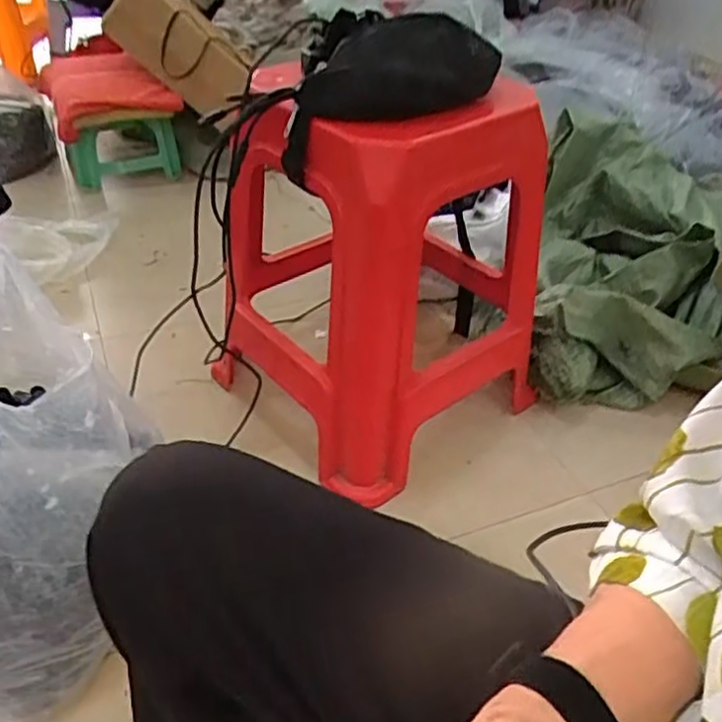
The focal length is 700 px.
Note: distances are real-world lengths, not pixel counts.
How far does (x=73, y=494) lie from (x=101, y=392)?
0.11 meters

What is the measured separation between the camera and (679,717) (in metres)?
0.30

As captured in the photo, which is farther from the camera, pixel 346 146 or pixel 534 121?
pixel 534 121

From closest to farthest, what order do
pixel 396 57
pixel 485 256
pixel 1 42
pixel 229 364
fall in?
pixel 396 57 → pixel 229 364 → pixel 485 256 → pixel 1 42

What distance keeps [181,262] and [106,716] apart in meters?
0.84

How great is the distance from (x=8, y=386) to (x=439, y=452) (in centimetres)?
58.7

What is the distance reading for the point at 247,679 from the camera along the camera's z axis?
37.7 centimetres

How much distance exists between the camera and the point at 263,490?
410mm

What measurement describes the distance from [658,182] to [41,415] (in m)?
1.20

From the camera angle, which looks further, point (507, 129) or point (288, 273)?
point (288, 273)

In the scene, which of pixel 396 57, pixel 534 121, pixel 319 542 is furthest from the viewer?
pixel 534 121

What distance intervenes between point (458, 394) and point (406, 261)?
23.3 centimetres

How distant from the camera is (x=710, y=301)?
1.20 meters

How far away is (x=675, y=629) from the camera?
304 millimetres

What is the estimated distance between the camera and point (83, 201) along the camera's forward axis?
5.197 ft

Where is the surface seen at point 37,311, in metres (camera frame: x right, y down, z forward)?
(-0.328, -0.051, 0.705)

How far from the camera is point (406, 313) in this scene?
87.9 cm

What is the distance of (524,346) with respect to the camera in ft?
3.46

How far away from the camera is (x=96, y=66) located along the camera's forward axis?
59.65 inches

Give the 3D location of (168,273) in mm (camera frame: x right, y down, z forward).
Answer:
(-374, -170, 1355)

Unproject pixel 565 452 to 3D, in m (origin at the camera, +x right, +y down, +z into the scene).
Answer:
(0.310, 0.139, 1.058)

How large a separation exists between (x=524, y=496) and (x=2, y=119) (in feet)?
4.41

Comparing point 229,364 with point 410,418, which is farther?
point 229,364
